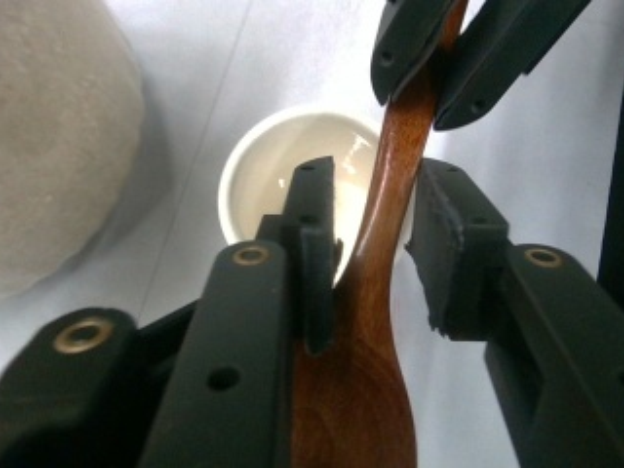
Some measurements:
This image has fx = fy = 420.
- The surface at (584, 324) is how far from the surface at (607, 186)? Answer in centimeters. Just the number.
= 17.4
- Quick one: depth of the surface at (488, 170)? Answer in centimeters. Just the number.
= 20.0
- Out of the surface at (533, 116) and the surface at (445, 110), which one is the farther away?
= surface at (533, 116)
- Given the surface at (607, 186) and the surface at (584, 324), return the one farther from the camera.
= surface at (607, 186)
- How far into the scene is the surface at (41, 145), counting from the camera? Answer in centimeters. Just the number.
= 14.0
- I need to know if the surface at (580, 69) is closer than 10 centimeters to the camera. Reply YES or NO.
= NO
